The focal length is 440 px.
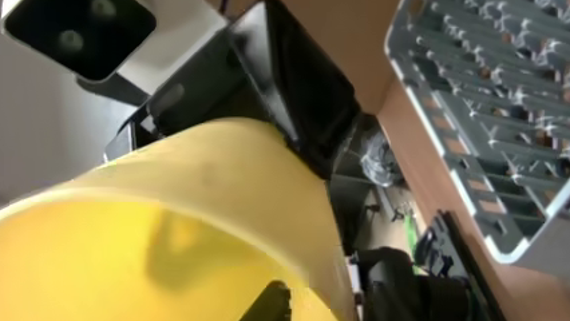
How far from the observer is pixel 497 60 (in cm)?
50.7

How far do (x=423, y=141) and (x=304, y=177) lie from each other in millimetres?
666

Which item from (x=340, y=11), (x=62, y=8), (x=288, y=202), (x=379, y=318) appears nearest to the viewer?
(x=379, y=318)

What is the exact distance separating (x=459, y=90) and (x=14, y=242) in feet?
1.77

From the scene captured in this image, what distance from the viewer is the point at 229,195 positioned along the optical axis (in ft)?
0.28

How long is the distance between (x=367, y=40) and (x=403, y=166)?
0.26m

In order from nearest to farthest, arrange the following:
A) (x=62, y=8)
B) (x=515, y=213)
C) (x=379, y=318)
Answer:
(x=379, y=318) → (x=62, y=8) → (x=515, y=213)

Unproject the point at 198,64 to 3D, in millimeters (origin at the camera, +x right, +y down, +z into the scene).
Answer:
(-36, -41, 187)

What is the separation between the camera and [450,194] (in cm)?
63.0

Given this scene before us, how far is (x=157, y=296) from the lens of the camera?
0.13m

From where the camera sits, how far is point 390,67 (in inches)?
34.93

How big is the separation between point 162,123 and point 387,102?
790 mm

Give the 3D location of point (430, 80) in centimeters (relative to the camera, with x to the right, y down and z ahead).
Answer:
(21.5, -11.8, 62.1)

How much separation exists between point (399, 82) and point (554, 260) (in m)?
0.61

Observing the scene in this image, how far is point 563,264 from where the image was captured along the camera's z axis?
1.108 ft

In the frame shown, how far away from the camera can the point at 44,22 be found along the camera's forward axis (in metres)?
0.17

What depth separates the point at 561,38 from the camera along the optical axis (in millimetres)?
393

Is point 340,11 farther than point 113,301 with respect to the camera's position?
Yes

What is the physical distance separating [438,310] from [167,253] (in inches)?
16.93

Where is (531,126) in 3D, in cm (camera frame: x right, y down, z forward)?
(27.6, -3.8, 45.8)

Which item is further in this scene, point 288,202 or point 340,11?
point 340,11

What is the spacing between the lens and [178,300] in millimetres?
135

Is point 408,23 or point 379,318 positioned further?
point 408,23
